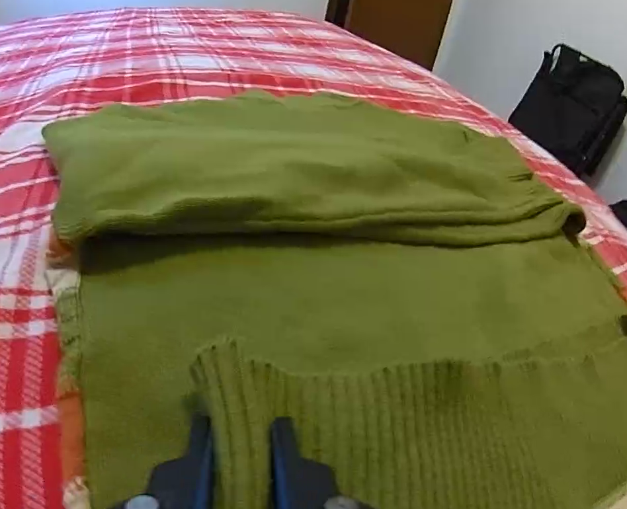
point (448, 77) camera distance: 252.2 cm
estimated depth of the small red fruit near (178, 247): Not visible
the green knit sweater near (321, 287) depth (from camera): 17.8 cm
ribbed hem (x, y): (420, 426)
